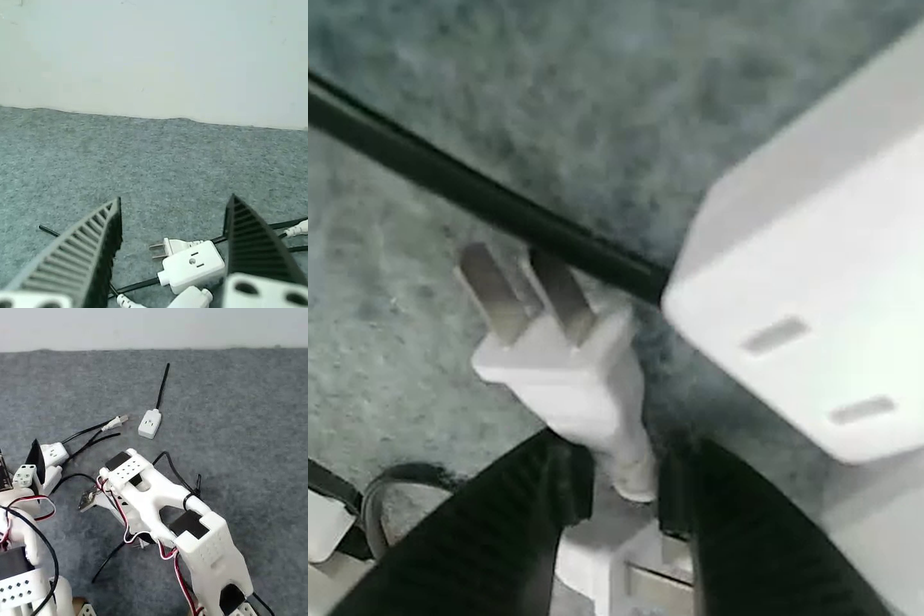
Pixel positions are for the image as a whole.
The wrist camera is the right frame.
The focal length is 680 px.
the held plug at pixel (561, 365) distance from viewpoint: 0.099 m
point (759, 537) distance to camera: 0.095 m
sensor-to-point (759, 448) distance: 0.110 m
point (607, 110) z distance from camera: 0.074 m
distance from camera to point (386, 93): 0.085 m
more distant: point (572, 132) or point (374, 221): point (374, 221)
